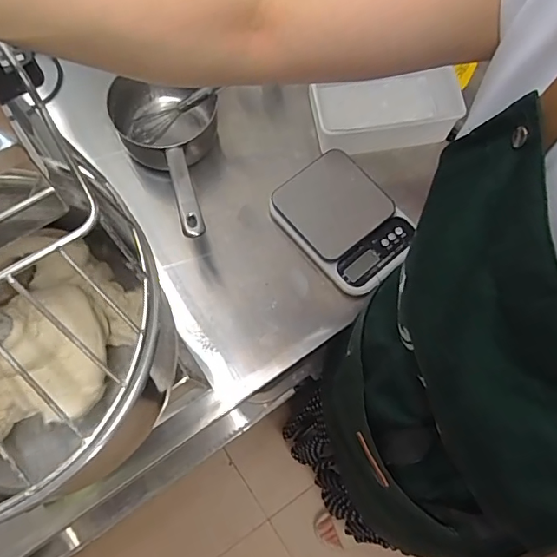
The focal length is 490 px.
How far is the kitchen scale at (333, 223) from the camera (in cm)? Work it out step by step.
Endpoints: (297, 172), (391, 271)
Actual size ≈ 20.0 cm
Size in the image = √((391 - 297)² + (271 - 172)²) = 137 px
Depth = focal length · actual size / size in the image = 490 · 20.0 / 137 = 71.5 cm
